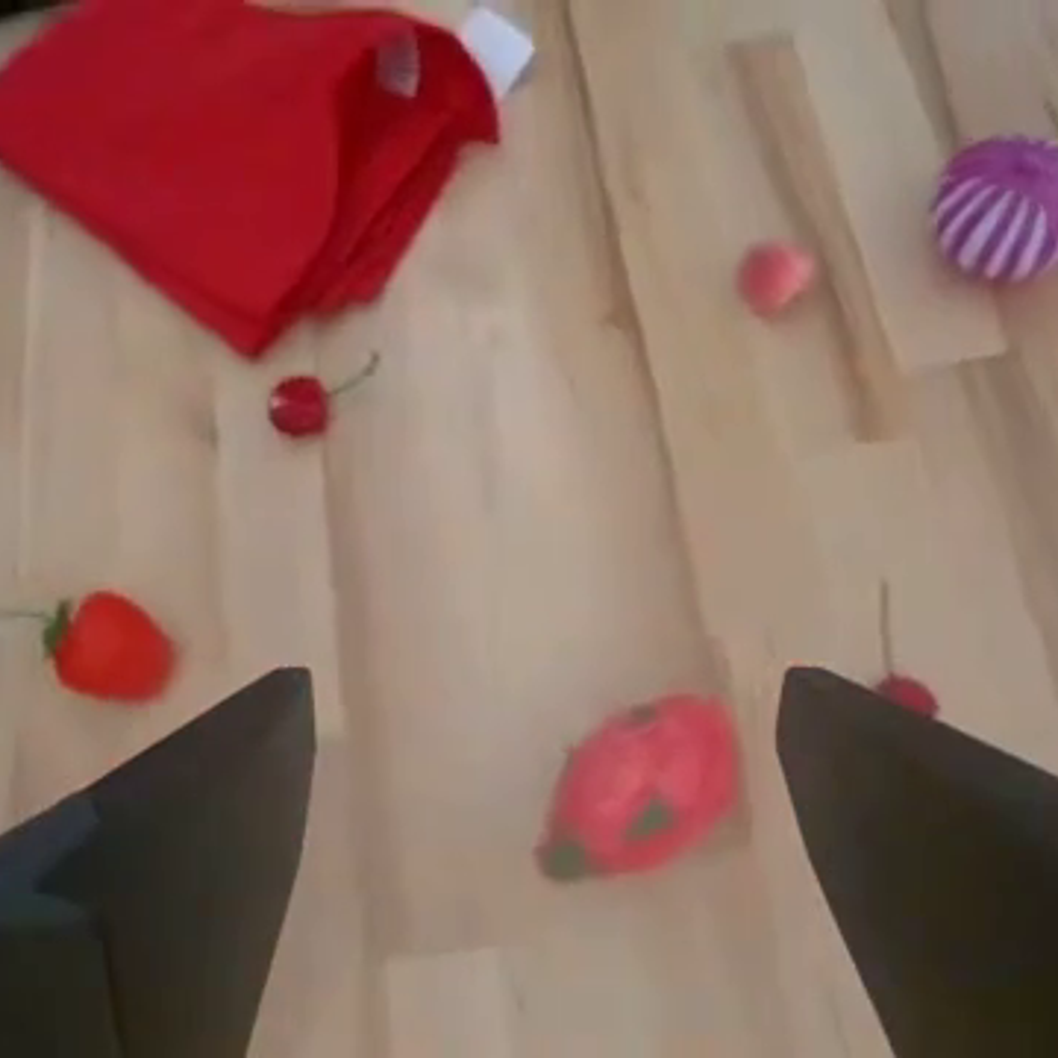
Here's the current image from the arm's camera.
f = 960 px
The width across the pink dragon fruit at pixel <645, 786> works out to 2.4 inches.
From the viewpoint of this photo, the pink dragon fruit at pixel <645, 786> is 11.5 inches away.
